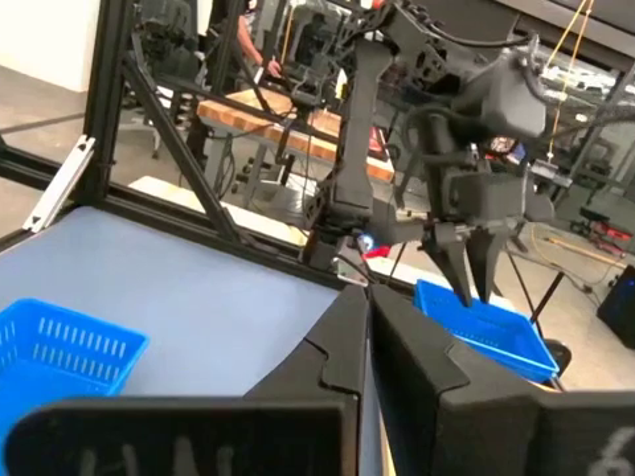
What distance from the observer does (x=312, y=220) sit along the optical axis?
0.666m

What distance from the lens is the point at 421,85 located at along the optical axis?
1.472ft

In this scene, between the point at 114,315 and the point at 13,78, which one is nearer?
the point at 114,315

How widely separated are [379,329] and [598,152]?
514.1 cm

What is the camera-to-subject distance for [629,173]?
13.870 feet

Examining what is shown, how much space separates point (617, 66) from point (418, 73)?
4.906m

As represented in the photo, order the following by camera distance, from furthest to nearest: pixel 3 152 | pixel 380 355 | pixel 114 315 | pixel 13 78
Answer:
1. pixel 13 78
2. pixel 3 152
3. pixel 114 315
4. pixel 380 355

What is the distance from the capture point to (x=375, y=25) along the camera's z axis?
23.50 inches

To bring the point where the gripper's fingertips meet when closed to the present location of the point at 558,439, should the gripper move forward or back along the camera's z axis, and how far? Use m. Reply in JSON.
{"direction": "back", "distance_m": 0.074}

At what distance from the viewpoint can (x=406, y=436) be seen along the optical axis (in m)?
0.072

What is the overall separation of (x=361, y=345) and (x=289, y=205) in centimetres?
258.8

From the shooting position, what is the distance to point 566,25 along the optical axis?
13.066 ft

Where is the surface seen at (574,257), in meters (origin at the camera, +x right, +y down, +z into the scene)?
(2.624, 0.195, 4.252)

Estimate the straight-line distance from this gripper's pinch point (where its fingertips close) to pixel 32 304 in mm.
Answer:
368

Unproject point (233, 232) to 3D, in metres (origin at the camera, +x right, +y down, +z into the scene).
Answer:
(-0.127, -0.009, 0.662)

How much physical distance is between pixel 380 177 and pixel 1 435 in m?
1.447

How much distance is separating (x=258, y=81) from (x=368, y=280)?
5.185 ft

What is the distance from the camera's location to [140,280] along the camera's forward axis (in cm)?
54.1

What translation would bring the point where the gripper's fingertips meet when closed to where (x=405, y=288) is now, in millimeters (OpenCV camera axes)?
(131, 66, 599)

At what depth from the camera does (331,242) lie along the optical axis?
660 millimetres

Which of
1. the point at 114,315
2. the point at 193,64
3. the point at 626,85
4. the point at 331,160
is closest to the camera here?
the point at 114,315

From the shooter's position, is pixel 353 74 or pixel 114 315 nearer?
pixel 114 315

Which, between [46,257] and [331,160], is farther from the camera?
[331,160]

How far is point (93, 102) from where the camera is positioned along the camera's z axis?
23.76 inches

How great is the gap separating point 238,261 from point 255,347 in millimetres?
192

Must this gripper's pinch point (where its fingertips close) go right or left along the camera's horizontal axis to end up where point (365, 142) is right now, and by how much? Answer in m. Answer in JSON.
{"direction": "right", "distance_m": 0.057}

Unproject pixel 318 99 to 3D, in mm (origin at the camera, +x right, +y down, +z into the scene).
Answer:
(5, -563, 1745)
